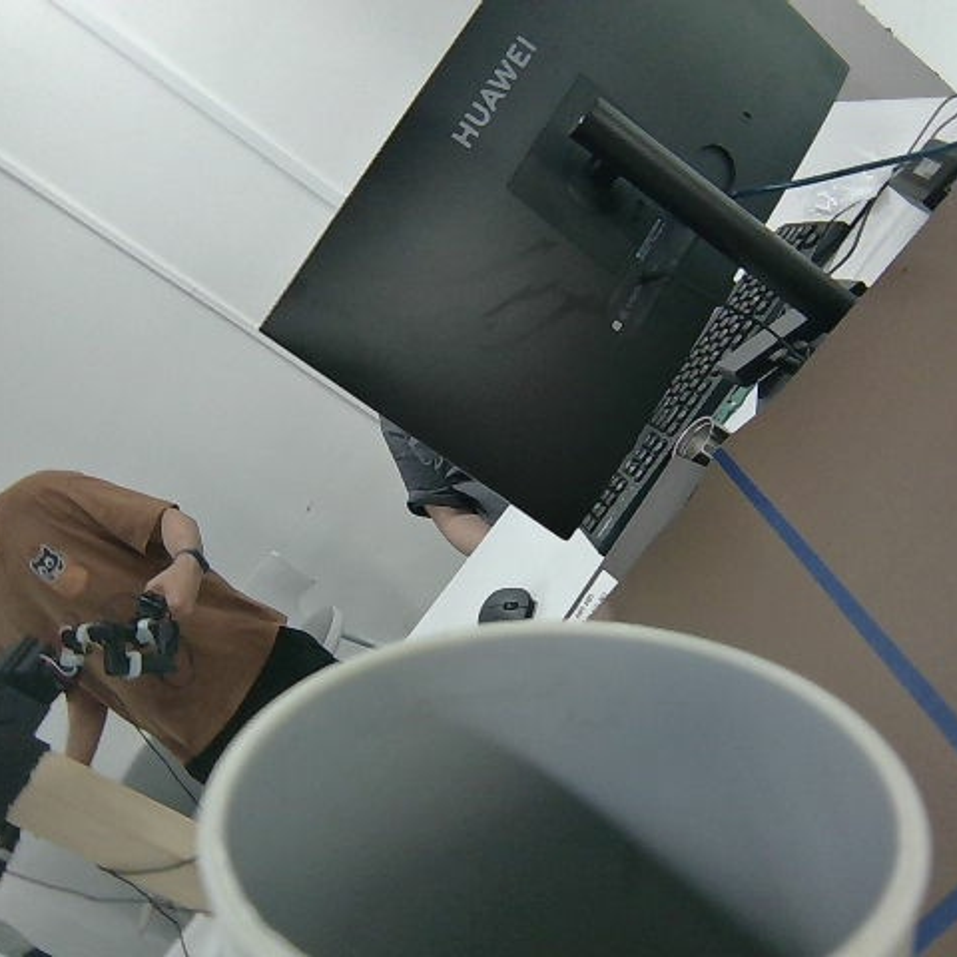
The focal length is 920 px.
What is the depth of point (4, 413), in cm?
257.7
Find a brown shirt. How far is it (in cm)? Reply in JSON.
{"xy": [74, 557], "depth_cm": 188.7}
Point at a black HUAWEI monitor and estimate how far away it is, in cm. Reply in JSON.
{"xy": [495, 290], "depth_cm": 76.1}
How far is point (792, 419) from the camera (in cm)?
65.4
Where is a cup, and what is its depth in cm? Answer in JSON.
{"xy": [527, 788], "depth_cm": 15.9}
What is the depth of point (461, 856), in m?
0.158
